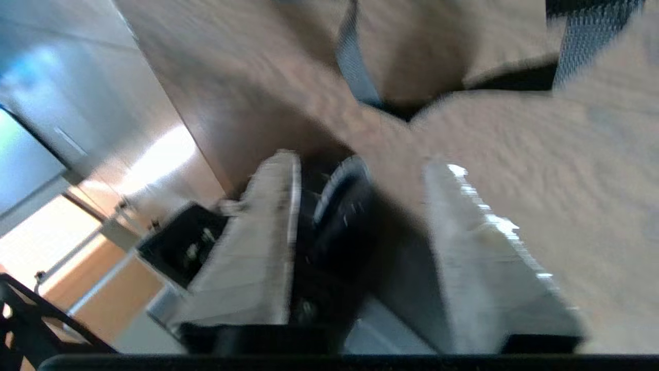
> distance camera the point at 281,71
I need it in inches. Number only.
16.4
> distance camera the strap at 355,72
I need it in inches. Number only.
12.7
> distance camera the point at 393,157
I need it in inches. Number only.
16.2
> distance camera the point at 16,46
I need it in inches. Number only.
36.8
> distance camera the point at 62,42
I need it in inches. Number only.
28.6
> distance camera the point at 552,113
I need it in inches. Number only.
10.6
